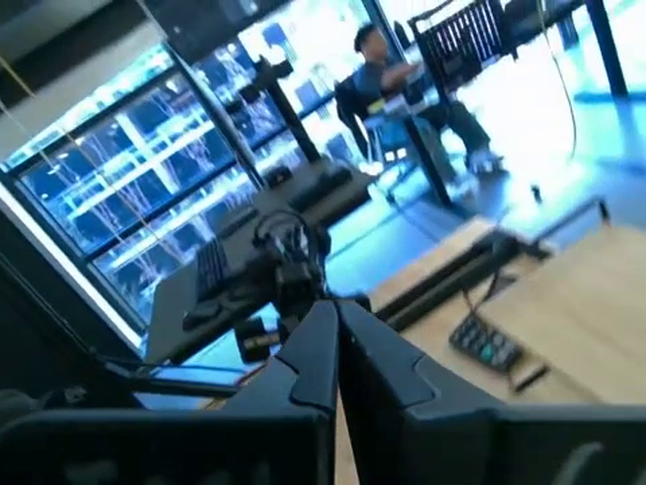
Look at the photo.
Note to self: check how much farther the spot at (545, 138) is from the camera than the spot at (409, 27). (in cm)
Answer:
83 centimetres
The spot at (409, 27) to the spot at (545, 138), how far in cm?
Answer:
137 centimetres
what is distance of the spot at (559, 360) to the camera
(in cm)
Answer:
42 centimetres
Compared with the spot at (404, 135), is the spot at (159, 111) farther from the camera? Write 1 for yes and 0 for no.
Answer:
1
The spot at (98, 127) and the spot at (545, 279): which of them is farther from the lens?
Answer:
The spot at (98, 127)
I'd like to know the distance between the spot at (545, 279) and the spot at (98, 127). (in cm)
Answer:
363 centimetres
Measure the straight-line distance from the spot at (404, 135) to the spot at (159, 111). (in cm)
Answer:
194 centimetres
